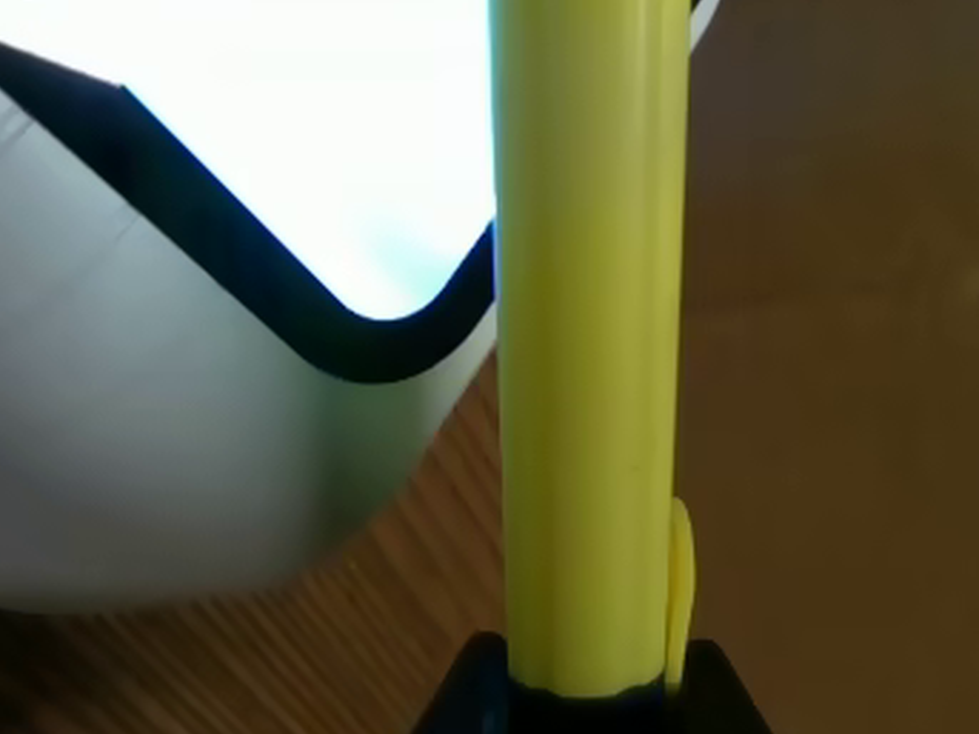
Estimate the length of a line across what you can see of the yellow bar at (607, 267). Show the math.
Real size ~ 1.3 cm
Edge pixels: (498, 267), (680, 267)
Apparent size = 680 - 498 = 182 px
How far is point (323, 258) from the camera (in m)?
0.086
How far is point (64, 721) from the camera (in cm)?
12.6
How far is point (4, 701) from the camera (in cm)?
11.9
